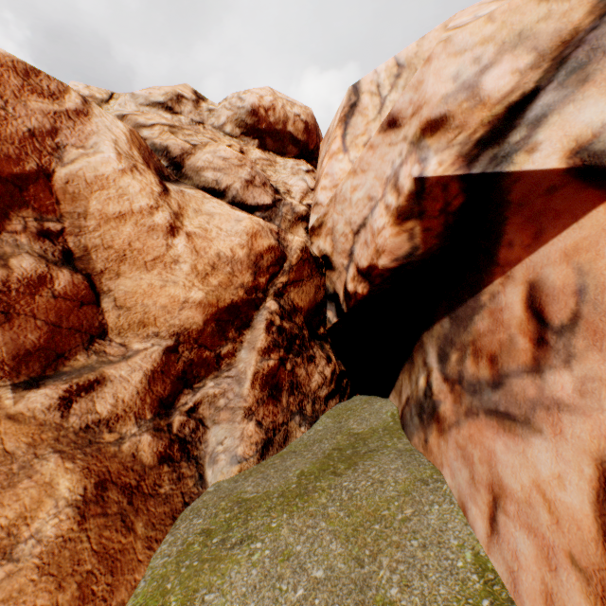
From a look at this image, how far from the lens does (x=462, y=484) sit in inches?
166

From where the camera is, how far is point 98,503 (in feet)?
14.6

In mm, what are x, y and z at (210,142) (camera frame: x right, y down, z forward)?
(-2526, -4391, 8289)

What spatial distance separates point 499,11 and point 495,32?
221 millimetres

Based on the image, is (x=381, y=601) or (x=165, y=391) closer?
(x=381, y=601)

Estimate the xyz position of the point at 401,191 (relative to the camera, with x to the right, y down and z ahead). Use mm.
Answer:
(1535, -1743, 4746)

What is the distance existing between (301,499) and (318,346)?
13.7ft

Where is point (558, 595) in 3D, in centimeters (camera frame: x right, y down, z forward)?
(219, 251, 260)

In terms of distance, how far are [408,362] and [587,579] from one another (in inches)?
190

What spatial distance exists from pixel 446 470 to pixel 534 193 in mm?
4063

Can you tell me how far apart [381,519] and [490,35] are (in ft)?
21.0

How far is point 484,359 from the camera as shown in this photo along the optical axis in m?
4.08

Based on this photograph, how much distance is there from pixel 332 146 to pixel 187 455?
26.3 feet

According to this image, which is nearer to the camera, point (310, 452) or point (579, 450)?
point (579, 450)

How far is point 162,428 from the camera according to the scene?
588 centimetres

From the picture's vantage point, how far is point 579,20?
116 inches

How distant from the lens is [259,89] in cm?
978

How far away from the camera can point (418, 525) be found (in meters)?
4.12

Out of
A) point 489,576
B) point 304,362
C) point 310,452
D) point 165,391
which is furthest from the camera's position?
point 304,362

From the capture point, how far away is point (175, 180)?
654 cm

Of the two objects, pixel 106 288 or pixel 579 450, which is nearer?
pixel 579 450

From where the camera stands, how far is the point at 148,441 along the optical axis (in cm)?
558

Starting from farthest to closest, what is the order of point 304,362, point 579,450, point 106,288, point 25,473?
point 304,362 → point 106,288 → point 25,473 → point 579,450
